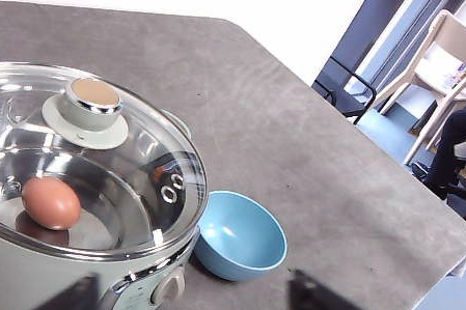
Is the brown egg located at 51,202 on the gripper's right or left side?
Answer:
left
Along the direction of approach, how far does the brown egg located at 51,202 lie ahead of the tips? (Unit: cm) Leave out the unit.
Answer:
27.0
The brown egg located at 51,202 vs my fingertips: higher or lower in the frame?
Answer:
higher
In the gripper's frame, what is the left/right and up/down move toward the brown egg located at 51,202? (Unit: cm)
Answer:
12.6 left, then 8.3 down
